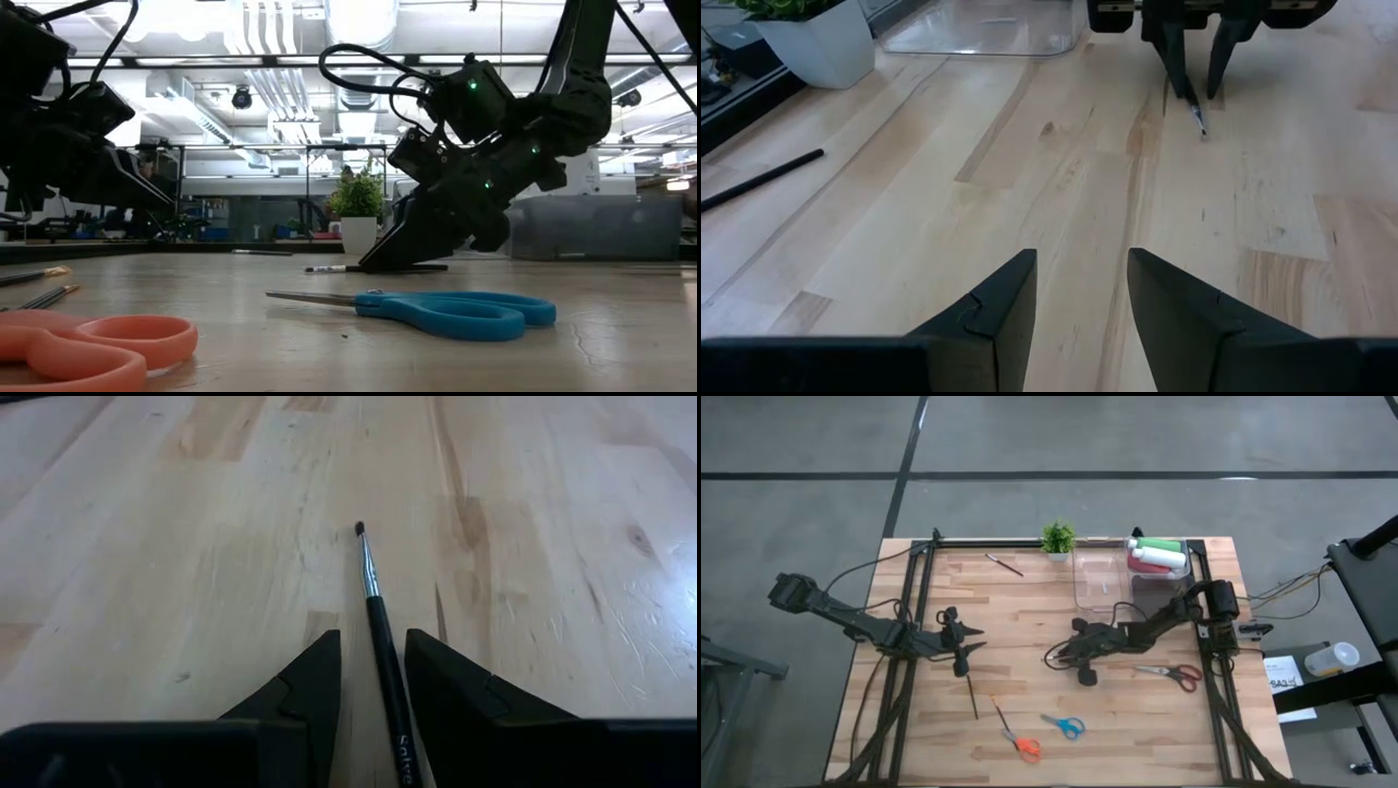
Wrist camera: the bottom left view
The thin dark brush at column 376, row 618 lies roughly 1.0 centimetres from the fingertips.
